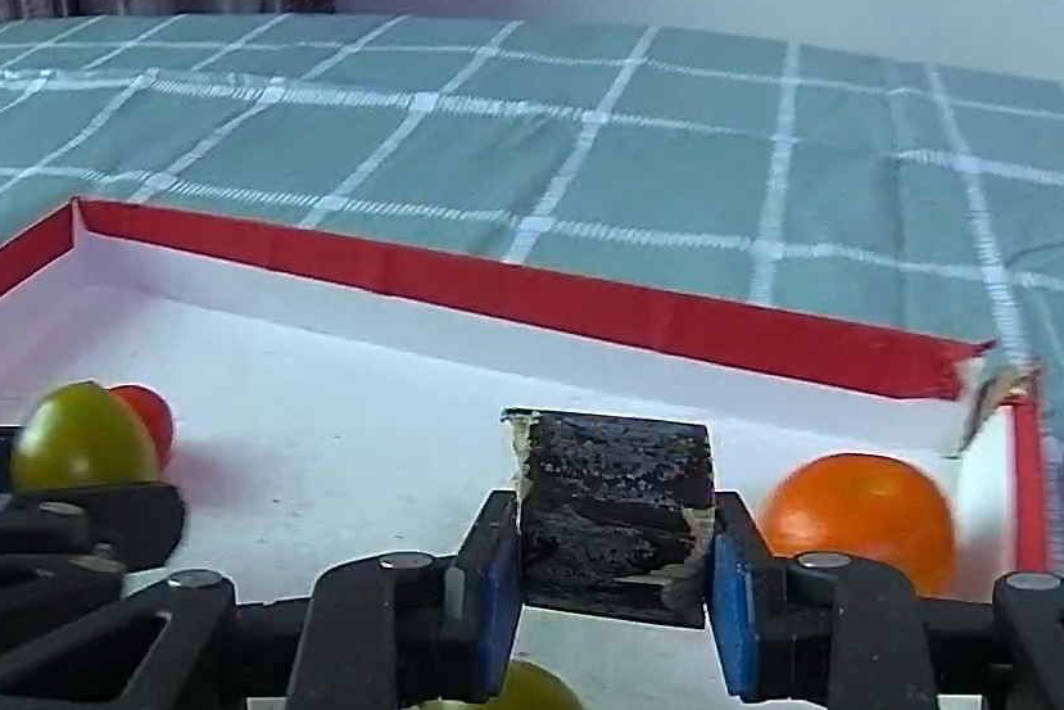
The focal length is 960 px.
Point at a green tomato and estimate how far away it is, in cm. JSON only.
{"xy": [84, 435], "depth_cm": 18.1}
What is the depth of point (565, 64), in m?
0.542
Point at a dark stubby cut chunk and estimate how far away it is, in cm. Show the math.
Position in the image: (611, 493)
Edges: (596, 612), (612, 418)
Span in pixels = √((612 - 596)² + (612 - 418)²) = 195 px
Real span ≈ 2.8 cm
Distance = focal length × real span / span in pixels = 960 × 2.8 / 195 = 13.8 cm
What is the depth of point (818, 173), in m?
0.422
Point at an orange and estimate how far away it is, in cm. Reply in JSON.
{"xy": [861, 505], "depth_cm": 19.8}
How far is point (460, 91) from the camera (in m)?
0.503
